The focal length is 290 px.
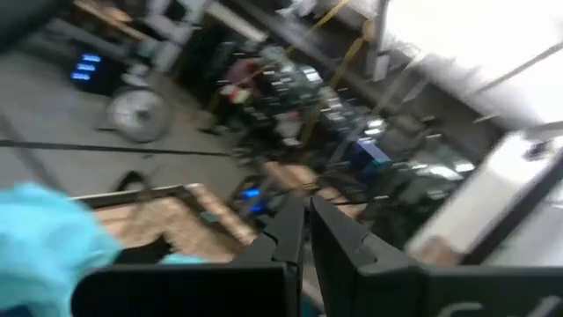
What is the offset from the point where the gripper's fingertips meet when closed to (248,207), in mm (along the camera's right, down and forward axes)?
(-275, 332, 2067)

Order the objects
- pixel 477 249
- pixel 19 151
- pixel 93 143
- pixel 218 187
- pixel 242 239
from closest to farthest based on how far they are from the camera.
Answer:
pixel 477 249
pixel 242 239
pixel 19 151
pixel 93 143
pixel 218 187

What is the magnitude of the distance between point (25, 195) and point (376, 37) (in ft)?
9.779

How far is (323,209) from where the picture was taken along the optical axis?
0.304ft

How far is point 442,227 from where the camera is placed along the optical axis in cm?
461.2

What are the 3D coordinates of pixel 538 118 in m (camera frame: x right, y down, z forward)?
(3.332, -0.558, 3.674)

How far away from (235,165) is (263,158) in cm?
69.1

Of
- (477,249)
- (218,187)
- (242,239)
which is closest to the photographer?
(477,249)

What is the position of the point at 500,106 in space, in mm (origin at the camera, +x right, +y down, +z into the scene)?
(3055, -776, 3970)

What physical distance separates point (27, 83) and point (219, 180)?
1.990 m

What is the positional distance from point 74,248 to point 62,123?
8.151 ft

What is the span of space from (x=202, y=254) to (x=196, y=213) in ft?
0.554

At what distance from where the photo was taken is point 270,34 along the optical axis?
4.879 meters

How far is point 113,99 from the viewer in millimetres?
2598

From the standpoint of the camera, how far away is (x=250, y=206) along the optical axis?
85.68 inches

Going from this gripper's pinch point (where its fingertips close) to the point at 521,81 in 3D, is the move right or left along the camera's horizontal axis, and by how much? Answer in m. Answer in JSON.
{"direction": "right", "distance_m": 2.745}

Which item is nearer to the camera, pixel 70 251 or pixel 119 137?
pixel 70 251

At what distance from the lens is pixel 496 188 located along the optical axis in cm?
430.8

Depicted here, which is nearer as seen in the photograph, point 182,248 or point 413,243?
point 182,248

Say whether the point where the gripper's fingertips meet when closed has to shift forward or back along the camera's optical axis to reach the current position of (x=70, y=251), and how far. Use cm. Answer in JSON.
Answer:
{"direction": "forward", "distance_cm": 30.1}

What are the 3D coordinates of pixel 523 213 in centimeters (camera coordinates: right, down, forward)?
(53.0, 11.5, 62.0)

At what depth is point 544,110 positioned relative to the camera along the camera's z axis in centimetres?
346.2

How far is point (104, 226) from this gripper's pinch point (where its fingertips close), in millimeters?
649

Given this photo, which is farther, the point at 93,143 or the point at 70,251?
the point at 93,143

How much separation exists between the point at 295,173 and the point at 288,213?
7.707 feet

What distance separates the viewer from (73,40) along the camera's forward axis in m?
3.038

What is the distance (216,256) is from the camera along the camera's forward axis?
769 millimetres
